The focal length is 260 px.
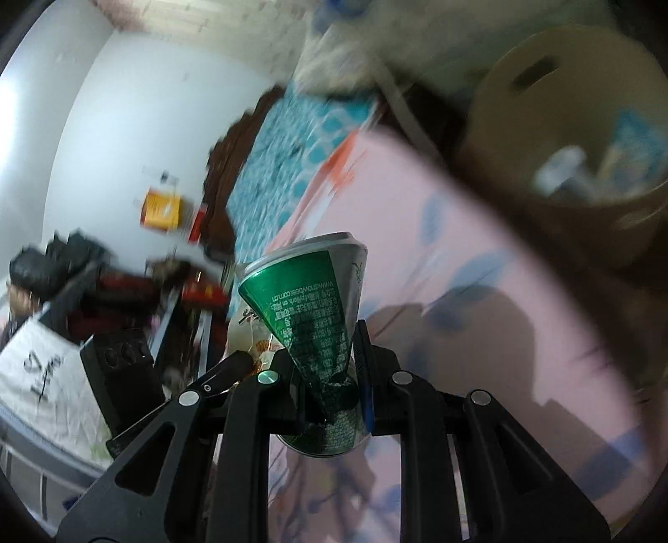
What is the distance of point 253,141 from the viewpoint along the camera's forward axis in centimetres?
205.4

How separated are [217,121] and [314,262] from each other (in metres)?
2.54

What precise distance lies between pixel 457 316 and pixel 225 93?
2623 mm

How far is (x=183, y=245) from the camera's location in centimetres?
225.4

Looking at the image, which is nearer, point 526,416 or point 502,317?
point 526,416

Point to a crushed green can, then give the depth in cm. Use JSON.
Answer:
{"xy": [309, 301], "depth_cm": 8.5}

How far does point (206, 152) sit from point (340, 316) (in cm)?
251.5

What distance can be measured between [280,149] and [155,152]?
144.3 cm

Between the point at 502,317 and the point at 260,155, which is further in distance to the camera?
the point at 260,155

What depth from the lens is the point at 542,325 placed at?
0.275 ft

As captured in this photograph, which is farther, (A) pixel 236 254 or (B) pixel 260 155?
(B) pixel 260 155

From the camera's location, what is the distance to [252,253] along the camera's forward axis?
1036 mm

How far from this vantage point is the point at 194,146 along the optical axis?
195.7 centimetres

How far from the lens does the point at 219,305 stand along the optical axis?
2.16 metres

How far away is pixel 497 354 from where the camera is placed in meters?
0.10

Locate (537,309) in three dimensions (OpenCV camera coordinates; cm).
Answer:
(9.3, 1.9, 8.9)

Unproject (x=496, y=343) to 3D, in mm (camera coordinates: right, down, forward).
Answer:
(80, 38, 105)

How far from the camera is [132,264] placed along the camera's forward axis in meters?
2.12
